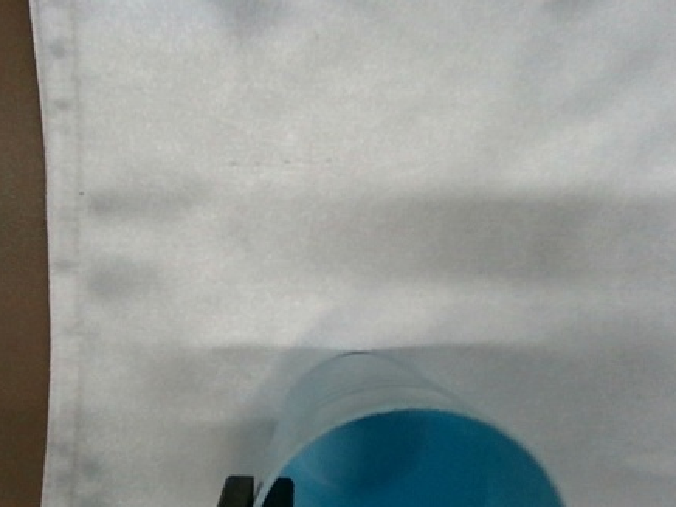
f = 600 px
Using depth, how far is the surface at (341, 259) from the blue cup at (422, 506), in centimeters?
8.7 cm

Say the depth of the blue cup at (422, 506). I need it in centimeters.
19.8 cm

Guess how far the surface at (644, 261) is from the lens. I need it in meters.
0.219 m

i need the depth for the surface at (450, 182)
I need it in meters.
0.210 m

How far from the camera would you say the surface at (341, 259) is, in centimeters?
20.7 cm

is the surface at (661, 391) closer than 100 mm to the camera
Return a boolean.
false

